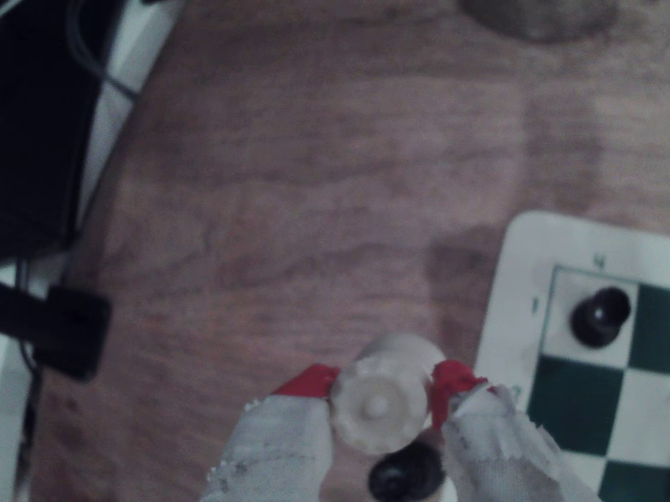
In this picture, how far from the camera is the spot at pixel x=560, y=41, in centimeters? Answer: 25.8
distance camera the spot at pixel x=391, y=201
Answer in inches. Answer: 9.9
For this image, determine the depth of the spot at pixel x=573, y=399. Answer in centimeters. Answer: 20.3
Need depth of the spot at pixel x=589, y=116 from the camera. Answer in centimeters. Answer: 24.1
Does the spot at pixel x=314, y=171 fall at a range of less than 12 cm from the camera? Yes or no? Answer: No.
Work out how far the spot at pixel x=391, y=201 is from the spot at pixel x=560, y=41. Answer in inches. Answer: 4.9
